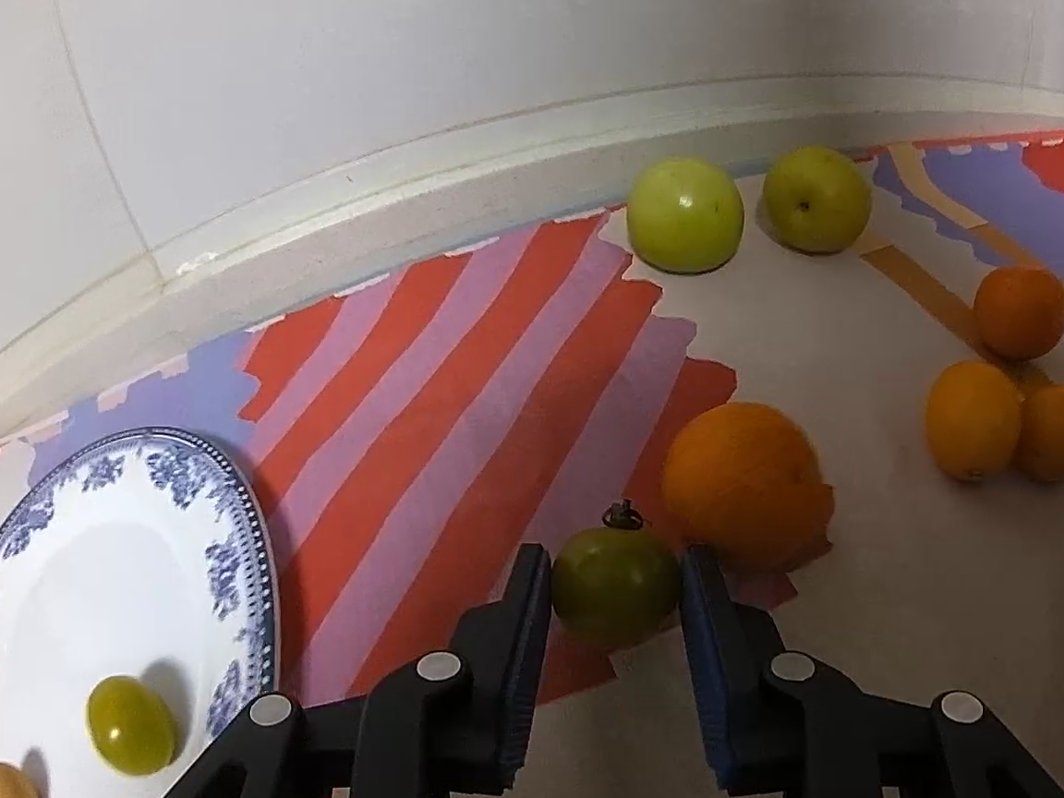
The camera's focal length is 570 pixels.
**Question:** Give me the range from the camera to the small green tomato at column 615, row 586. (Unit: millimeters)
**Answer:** 109 mm

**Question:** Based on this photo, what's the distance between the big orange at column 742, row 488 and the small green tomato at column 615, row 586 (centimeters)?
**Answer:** 3.4 cm

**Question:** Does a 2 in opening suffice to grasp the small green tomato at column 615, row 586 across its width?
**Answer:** yep

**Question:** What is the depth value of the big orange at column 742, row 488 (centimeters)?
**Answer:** 12.0 cm

